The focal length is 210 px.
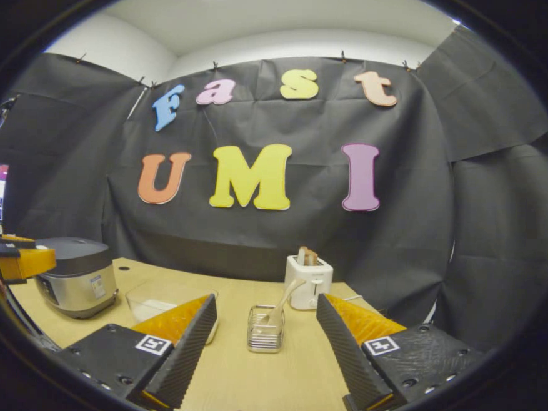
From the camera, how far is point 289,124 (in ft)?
2.935

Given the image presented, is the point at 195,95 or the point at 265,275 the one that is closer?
the point at 265,275

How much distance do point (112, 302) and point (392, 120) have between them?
1.312 meters

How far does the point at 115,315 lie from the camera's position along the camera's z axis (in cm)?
33.5

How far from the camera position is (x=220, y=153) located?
92.8cm

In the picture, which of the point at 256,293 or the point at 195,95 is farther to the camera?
the point at 195,95

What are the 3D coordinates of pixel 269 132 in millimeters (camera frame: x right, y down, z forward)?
(-16, -390, 906)

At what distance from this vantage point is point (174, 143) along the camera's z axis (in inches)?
39.77

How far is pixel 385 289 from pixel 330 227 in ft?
1.290

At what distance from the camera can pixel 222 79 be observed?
1.054 metres

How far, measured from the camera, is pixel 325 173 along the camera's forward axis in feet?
2.650

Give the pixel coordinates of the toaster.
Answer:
[308,282]

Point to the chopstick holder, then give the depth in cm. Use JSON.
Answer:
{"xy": [265, 329], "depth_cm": 32.7}

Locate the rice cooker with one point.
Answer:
(77,278)

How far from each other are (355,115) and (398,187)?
40.9 cm

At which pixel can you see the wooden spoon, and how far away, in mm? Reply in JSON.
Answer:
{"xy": [285, 297], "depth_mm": 411}

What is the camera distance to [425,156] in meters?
0.713

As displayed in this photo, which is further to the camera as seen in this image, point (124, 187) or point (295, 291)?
point (124, 187)

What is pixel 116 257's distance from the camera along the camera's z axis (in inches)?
35.84

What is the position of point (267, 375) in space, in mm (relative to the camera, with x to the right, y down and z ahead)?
(-6, 342, 244)

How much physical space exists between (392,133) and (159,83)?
1.666 metres
